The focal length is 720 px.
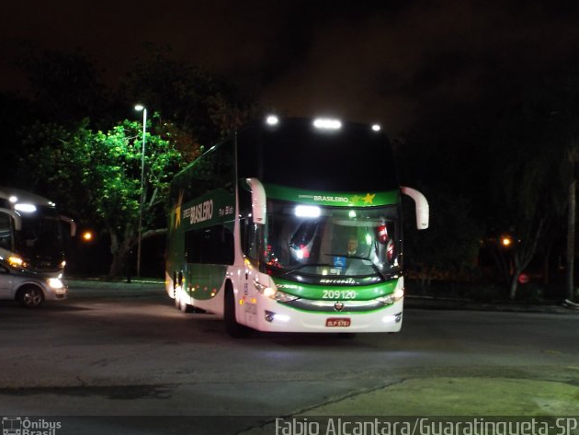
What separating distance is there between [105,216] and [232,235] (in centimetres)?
2520

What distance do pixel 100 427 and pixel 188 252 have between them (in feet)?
40.3

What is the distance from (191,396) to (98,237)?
44.7 meters

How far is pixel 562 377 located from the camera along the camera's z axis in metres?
11.0

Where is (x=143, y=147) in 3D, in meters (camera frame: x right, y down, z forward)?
(-7.53, -3.61, 37.06)

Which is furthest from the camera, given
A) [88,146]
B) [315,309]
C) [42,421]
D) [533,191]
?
[88,146]

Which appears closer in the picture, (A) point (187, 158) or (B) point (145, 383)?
(B) point (145, 383)

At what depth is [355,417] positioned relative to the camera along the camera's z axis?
811 centimetres

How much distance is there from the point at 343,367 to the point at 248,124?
5591 mm

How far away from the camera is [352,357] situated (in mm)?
12680

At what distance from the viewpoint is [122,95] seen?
43367mm

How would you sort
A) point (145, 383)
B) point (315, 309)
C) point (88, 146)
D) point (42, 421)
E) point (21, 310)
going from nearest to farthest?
point (42, 421) < point (145, 383) < point (315, 309) < point (21, 310) < point (88, 146)

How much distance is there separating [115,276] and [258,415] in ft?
118

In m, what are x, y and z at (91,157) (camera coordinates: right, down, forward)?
(-10.38, -3.13, 37.55)

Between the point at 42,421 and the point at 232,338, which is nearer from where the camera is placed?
the point at 42,421

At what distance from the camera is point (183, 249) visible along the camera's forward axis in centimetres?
2073

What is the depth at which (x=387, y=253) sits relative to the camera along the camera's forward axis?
1386 centimetres

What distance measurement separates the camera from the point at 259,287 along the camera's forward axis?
13373mm

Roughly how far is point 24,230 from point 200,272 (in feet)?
20.2

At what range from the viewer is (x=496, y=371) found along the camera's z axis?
11495 millimetres

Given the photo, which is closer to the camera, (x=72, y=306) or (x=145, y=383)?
(x=145, y=383)

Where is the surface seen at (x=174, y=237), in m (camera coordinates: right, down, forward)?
(-3.66, 0.64, 22.73)

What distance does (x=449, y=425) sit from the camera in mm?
7774
